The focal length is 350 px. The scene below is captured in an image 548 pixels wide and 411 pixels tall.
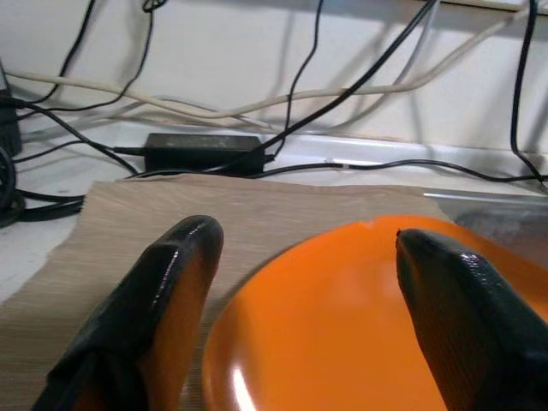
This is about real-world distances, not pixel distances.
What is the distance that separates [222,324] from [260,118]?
0.303 m

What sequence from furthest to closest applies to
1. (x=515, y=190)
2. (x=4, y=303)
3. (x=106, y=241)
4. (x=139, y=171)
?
(x=515, y=190) → (x=139, y=171) → (x=106, y=241) → (x=4, y=303)

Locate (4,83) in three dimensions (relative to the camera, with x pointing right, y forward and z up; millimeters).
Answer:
(-293, 372, 133)

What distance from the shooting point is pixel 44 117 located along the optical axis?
40.7cm

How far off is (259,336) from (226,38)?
0.345m

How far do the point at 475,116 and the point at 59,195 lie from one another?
0.509 m

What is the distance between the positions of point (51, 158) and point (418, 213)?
1.334 feet

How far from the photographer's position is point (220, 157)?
40.0 cm

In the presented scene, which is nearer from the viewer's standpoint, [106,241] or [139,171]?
[106,241]

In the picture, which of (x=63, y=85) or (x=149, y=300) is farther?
(x=63, y=85)

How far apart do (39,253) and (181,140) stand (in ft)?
0.649

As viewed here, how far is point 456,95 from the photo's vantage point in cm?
45.0

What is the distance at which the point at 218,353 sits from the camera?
0.170 m

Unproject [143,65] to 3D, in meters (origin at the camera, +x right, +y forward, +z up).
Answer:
(-0.158, 0.408, 0.167)

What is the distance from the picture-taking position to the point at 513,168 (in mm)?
486

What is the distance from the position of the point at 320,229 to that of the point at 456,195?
20.5 cm

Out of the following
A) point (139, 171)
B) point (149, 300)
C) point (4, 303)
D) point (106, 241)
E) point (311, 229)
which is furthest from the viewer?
point (139, 171)

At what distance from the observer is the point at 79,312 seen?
8.12 inches

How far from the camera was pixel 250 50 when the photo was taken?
16.03 inches

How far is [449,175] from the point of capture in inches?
18.73

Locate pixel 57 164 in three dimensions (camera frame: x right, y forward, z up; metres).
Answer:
(-0.242, 0.380, 0.046)

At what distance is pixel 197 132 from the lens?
1.412 ft
